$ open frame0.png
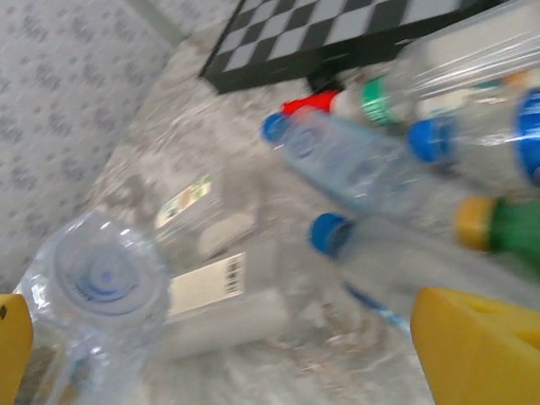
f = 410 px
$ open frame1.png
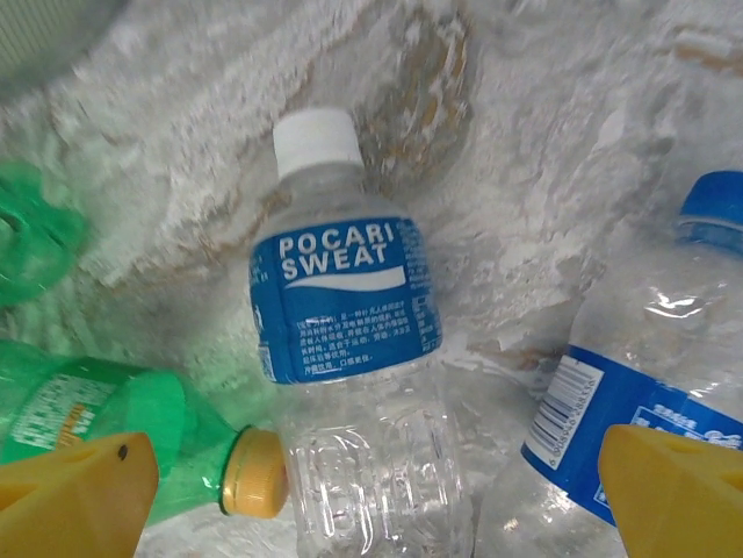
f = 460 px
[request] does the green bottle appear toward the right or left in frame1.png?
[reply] left
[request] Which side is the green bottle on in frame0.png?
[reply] right
